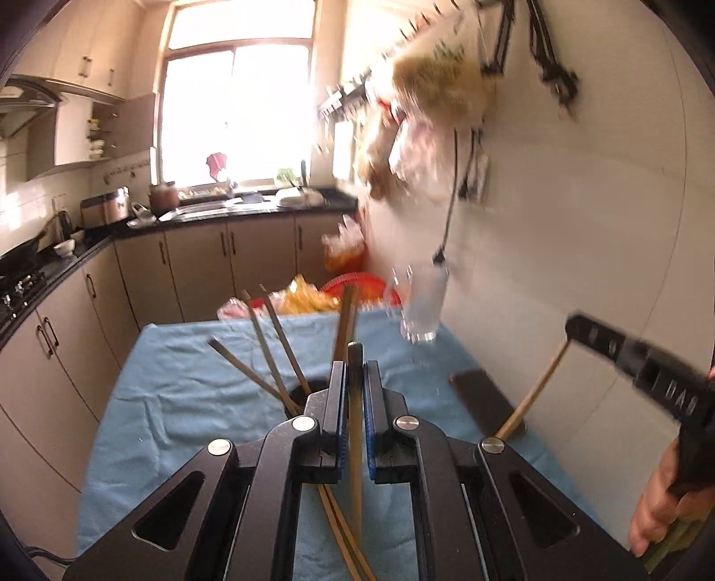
**Estimate the true distance between the surface at (333, 258) and the cloth at (178, 402). Give it in centimetres.**
roughly 106.6 cm

**Which one is closer to the lens, the surface at (456, 123) or the cloth at (178, 402), in this image?**
the cloth at (178, 402)

**what is the distance from camera to the surface at (333, 258) minus the distance to the surface at (206, 430)
Give it in centimetres.**
roughly 101.7 cm

**Tell me whether the surface at (282, 526) is closer to the camera than the surface at (535, 154).**
yes

**Is the surface at (305, 461) nearer than 10 cm to the camera or not?**
yes

**Find the distance between the surface at (259, 96) and the camera. Give it in centimetres.**
roughly 151.2 cm

**How much distance lies between the surface at (535, 154) and the surface at (259, 96), point to point? Give it in centimetres.**
roughly 193.0 cm

**The surface at (206, 430) from the surface at (282, 526), distance? Give it in centimetres.**
roughly 38.4 cm

